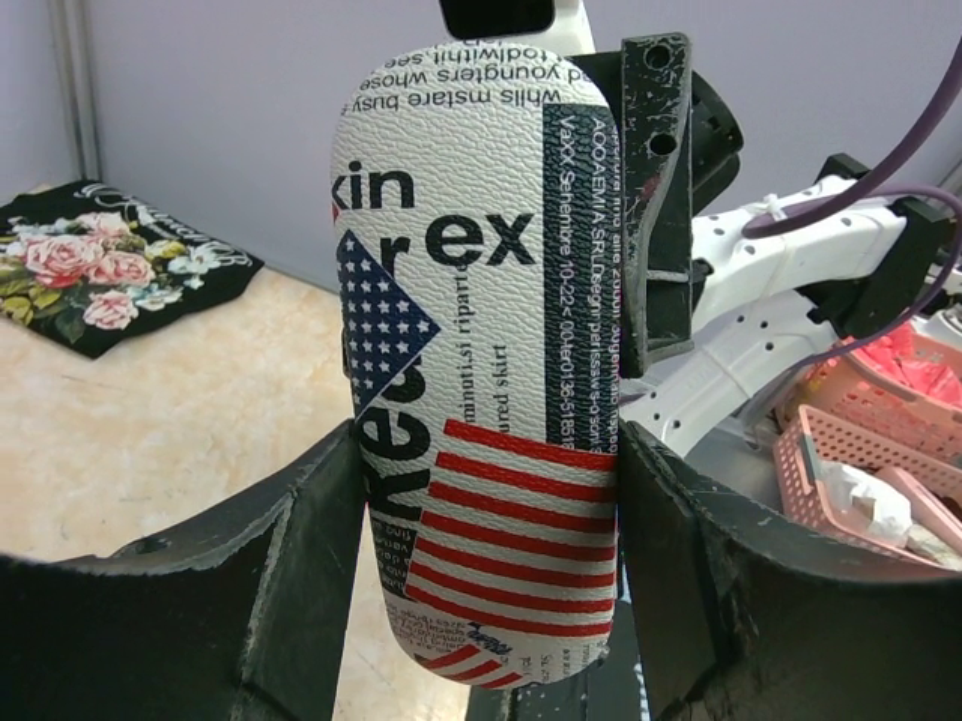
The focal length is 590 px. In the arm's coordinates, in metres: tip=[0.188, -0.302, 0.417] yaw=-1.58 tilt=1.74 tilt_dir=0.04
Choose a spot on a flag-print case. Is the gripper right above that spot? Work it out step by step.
Flag-print case: pixel (475, 176)
Spot straight below the gripper: (492, 437)
Gap right in the image ≈ -0.020 m
Gap up in the image ≈ 0.012 m
Image right, in the arm's axes = (cos(yaw), sin(yaw)) = (cos(-1.58), sin(-1.58)) = (-0.009, -1.000)
Image up, in the arm's axes = (-sin(yaw), cos(yaw)) = (1.000, -0.009)
Move = gap right * image right + gap up * image up = -0.020 * (-0.009, -1.000) + 0.012 * (1.000, -0.009) = (0.012, 0.020) m
New position = tip + move = (0.188, -0.302) + (0.012, 0.020) = (0.200, -0.282) m
Distance to move = sqrt(0.012^2 + 0.020^2) = 0.023 m
Lined up (within 0.02 m)? 0.023 >= 0.02, so no
